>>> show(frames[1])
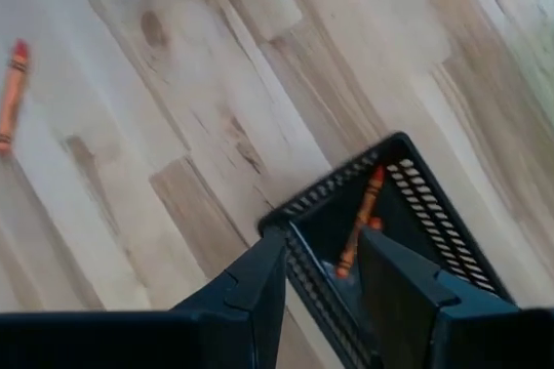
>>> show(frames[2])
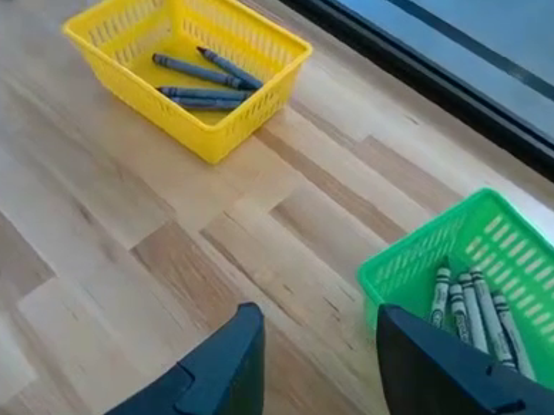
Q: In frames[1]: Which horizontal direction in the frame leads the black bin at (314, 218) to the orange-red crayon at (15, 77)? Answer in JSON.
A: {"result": "left"}
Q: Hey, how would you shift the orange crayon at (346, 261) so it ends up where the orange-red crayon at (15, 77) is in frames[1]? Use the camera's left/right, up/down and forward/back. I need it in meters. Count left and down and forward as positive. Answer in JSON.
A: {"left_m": 0.273, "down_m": -0.150, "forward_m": 0.011}
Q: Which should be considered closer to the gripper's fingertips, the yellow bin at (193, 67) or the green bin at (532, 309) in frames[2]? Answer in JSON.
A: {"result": "green bin"}
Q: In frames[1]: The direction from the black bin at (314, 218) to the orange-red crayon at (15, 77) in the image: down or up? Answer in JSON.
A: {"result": "up"}
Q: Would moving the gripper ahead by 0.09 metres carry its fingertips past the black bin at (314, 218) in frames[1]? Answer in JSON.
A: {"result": false}
